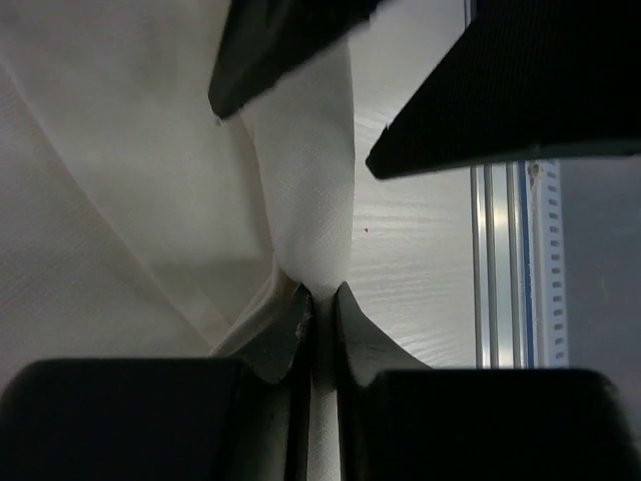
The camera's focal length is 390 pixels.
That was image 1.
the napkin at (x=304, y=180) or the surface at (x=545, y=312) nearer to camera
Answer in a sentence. Measured from the camera, the closer of the napkin at (x=304, y=180) and the surface at (x=545, y=312) is the napkin at (x=304, y=180).
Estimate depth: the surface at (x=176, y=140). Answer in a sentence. The surface at (x=176, y=140) has a depth from the camera of 5.1in.
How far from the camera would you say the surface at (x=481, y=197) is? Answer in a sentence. From the lens, the surface at (x=481, y=197) is about 9.8in away.
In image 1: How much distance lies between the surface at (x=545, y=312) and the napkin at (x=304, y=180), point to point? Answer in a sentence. The vector from the surface at (x=545, y=312) to the napkin at (x=304, y=180) has a length of 9.5in.
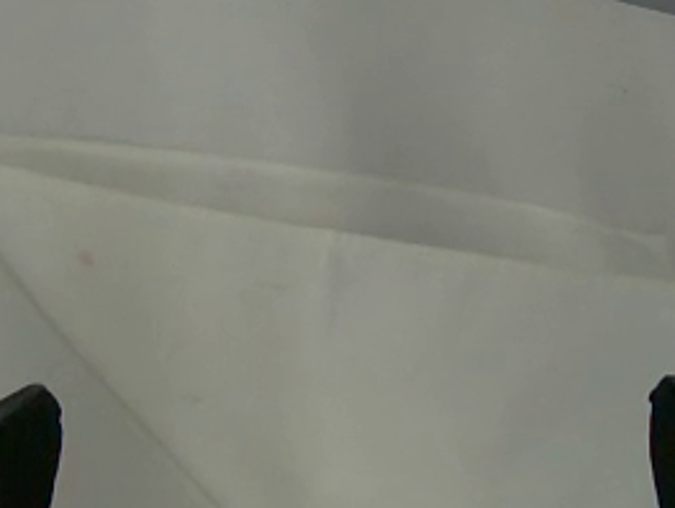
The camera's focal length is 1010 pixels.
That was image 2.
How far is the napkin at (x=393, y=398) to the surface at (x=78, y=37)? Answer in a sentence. Taking depth into account, the napkin at (x=393, y=398) and the surface at (x=78, y=37) are 10.3in apart.
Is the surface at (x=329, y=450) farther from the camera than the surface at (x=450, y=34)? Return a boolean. False
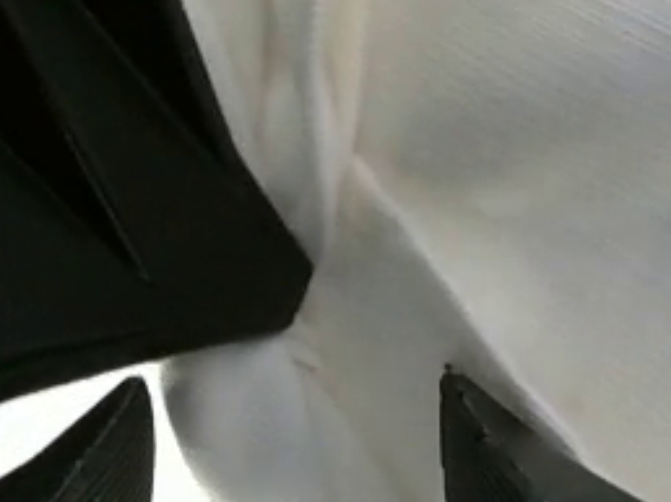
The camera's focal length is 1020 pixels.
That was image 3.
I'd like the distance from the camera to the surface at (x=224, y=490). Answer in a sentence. The camera is separated from the surface at (x=224, y=490) by 7.7in.
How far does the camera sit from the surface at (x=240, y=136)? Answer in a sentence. Relative to the camera, the surface at (x=240, y=136) sits at a depth of 6.4in.
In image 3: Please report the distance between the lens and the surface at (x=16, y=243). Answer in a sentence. The surface at (x=16, y=243) appears at a camera distance of 4.3in.
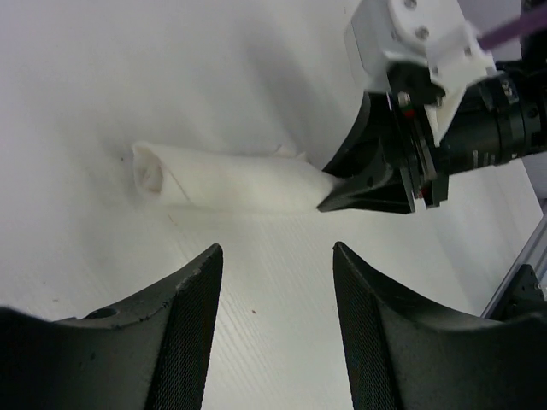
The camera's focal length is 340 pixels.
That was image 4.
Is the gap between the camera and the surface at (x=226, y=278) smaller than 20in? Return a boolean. True
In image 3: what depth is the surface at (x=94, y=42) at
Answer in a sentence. The distance from the camera to the surface at (x=94, y=42) is 4.7in.
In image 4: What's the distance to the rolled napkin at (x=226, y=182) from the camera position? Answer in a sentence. The depth at the rolled napkin at (x=226, y=182) is 9.8in.
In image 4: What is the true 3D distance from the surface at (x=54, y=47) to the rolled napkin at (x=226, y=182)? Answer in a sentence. The estimated distance from the rolled napkin at (x=226, y=182) to the surface at (x=54, y=47) is 5.7in.
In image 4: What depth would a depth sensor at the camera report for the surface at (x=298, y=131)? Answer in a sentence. The estimated depth of the surface at (x=298, y=131) from the camera is 12.6in.
